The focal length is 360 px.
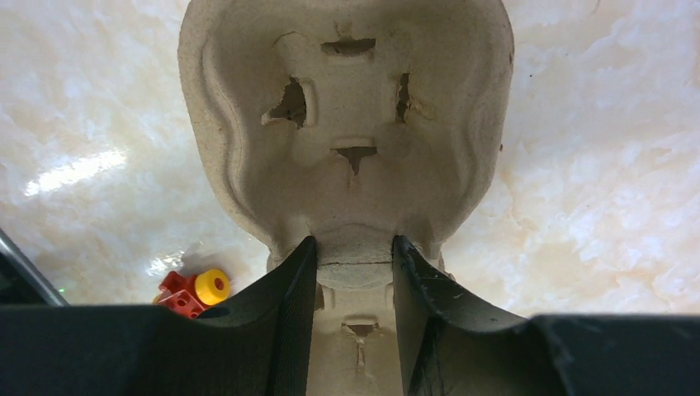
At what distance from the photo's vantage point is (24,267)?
0.984 ft

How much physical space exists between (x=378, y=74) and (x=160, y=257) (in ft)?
0.825

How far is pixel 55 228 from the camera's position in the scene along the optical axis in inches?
11.23

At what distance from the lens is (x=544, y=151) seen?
247 mm

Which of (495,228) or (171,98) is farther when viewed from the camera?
(495,228)

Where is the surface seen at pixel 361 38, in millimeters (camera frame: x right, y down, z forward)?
(2, -57, 127)

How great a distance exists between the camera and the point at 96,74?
23.1 cm

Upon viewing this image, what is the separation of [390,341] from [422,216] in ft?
0.225

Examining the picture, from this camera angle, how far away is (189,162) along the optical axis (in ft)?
0.844

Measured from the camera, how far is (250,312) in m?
0.072

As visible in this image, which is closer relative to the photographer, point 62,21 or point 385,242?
point 385,242

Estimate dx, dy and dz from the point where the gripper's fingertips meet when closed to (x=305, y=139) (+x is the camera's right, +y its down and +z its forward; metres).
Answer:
(-0.022, -0.045, 0.003)

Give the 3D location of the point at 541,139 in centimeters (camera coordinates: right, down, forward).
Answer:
(12.8, -4.0, 24.4)

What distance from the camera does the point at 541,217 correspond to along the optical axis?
0.271 m

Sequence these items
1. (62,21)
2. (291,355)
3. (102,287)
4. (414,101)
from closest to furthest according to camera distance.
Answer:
(291,355), (414,101), (62,21), (102,287)

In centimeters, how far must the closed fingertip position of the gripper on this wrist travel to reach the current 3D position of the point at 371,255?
0.8

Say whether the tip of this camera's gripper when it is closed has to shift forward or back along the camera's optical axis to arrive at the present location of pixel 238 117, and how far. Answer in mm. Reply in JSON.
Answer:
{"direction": "back", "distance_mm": 34}

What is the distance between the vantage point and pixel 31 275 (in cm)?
30.4

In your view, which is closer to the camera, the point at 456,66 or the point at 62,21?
the point at 456,66

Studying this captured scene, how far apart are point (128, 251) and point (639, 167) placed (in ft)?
1.307

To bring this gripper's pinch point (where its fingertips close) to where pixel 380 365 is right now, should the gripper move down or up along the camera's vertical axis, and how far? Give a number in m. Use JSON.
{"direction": "down", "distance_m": 0.061}

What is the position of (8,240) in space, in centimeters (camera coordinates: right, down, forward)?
(-28.5, 3.5, 29.0)

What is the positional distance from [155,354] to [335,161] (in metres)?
0.125

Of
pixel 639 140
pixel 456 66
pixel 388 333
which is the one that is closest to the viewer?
pixel 456 66

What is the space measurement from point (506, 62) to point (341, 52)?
59 millimetres

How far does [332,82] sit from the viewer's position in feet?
0.465

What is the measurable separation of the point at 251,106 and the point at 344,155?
0.048 metres
